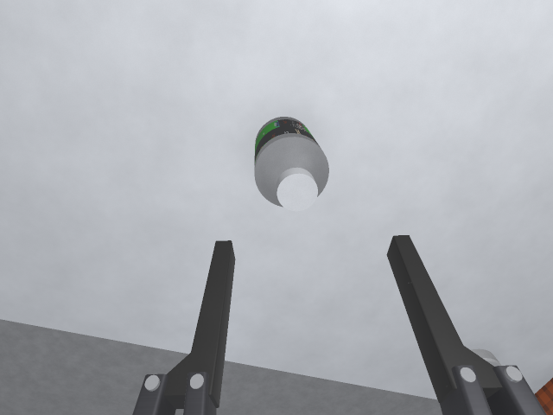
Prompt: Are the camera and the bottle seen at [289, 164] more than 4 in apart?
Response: Yes.

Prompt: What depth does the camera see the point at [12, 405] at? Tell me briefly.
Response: Roughly 66.6 in.

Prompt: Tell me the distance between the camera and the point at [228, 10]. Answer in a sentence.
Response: That's 11.0 in.

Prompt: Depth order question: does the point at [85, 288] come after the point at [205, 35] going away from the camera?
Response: Yes.

